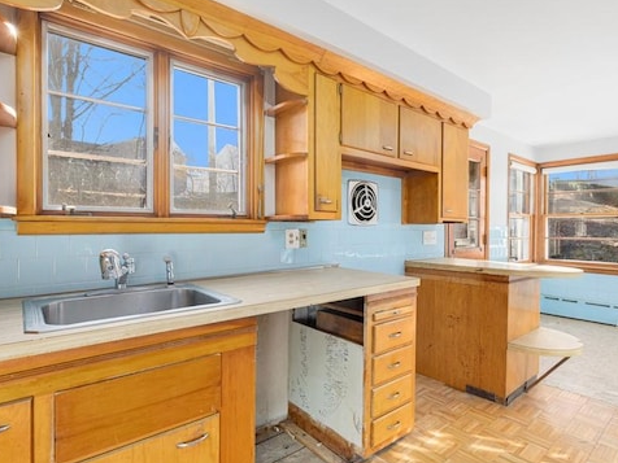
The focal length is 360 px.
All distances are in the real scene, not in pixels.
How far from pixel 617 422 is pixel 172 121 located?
128 inches

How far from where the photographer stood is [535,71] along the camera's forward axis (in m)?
2.76

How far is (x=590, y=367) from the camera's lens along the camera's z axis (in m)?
3.07

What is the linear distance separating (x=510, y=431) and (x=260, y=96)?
2544 mm

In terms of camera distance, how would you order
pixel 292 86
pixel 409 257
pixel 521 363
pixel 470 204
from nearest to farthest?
pixel 292 86, pixel 521 363, pixel 409 257, pixel 470 204

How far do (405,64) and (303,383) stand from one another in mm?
2219

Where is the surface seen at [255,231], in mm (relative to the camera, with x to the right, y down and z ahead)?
(-317, 2, 2116)

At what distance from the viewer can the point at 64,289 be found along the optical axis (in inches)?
60.7

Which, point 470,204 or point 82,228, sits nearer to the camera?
point 82,228

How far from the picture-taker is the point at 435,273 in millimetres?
2823

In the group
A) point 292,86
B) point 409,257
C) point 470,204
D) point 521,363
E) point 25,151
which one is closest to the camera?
point 25,151

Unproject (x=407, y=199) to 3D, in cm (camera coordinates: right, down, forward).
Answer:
(84, -28, 302)

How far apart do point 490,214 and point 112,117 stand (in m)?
3.92

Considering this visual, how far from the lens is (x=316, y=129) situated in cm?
202

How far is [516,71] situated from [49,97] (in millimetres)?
3072

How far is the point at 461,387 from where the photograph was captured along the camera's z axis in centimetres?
265

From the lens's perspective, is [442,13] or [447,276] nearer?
[442,13]

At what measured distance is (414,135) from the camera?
2.59 meters

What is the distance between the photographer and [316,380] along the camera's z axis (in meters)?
2.08

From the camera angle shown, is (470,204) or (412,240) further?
(470,204)

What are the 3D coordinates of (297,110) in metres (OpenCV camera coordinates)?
(-0.06, -0.70, 2.07)

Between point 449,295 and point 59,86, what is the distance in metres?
2.71

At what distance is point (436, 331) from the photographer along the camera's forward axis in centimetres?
281
